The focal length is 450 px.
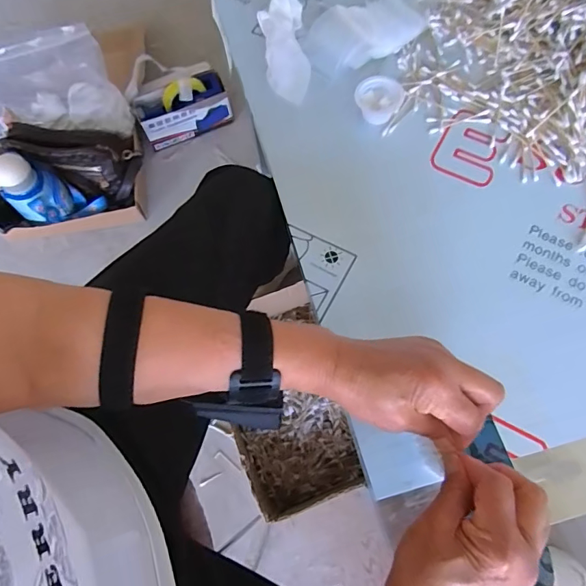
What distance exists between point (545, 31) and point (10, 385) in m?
0.630

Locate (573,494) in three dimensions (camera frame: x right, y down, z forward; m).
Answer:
(0.242, 0.174, 0.388)

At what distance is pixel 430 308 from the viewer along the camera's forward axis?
46.1 cm

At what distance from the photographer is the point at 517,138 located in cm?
50.7

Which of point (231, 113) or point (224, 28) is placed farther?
point (231, 113)

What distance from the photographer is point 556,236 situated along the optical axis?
472mm

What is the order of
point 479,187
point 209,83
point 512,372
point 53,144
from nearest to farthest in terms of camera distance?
point 512,372 < point 479,187 < point 53,144 < point 209,83

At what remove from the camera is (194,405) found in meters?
0.343

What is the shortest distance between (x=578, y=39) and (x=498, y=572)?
53.7 centimetres

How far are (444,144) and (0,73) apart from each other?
2.618 feet

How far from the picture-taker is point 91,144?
35.74 inches

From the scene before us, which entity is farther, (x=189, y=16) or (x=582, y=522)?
(x=189, y=16)

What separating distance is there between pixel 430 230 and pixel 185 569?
39.7 cm

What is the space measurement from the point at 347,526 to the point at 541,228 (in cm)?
59.0

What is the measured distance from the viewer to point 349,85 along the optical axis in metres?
0.525

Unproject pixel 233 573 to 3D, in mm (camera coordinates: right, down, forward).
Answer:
(-50, 236, 376)

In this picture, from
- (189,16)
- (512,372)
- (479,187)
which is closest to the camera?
(512,372)

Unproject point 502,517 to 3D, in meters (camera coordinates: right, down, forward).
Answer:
(0.125, 0.134, 0.267)

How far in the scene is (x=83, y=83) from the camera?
94.5cm

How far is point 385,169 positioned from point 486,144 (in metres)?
0.118

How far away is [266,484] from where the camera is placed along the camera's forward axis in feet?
2.559

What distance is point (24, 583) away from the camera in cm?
16.6

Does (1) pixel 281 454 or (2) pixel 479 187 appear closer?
(2) pixel 479 187
